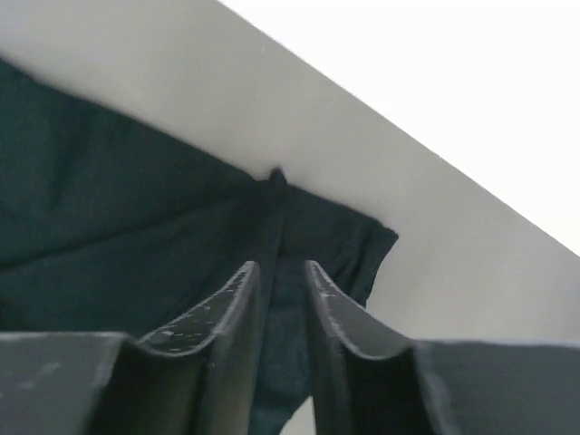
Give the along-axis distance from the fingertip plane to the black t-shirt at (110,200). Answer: Around 8 cm.
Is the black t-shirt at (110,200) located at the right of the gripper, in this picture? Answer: No.
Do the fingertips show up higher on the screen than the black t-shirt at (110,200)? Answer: No.
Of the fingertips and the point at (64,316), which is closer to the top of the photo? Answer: The fingertips.
